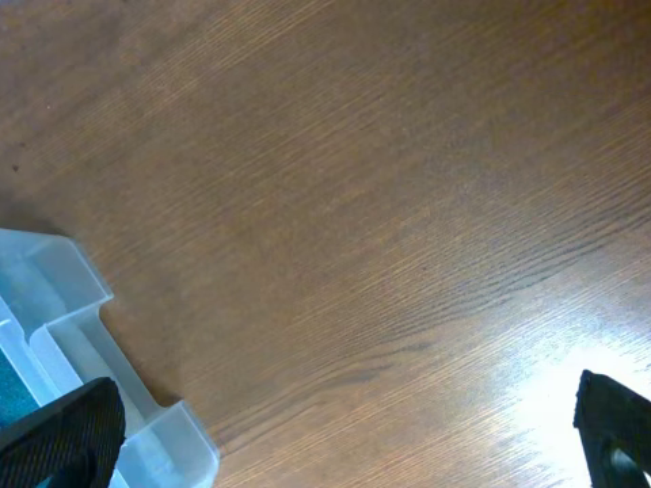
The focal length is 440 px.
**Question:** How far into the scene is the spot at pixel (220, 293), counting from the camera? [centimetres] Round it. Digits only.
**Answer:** 36

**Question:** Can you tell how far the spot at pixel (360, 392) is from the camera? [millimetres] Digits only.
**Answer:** 356

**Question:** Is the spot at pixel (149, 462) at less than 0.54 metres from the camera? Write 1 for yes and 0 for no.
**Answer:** 1

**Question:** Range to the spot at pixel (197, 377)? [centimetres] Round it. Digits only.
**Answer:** 37

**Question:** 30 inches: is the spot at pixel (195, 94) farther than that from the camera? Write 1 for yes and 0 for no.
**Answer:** 0

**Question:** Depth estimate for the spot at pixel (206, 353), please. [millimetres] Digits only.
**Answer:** 364

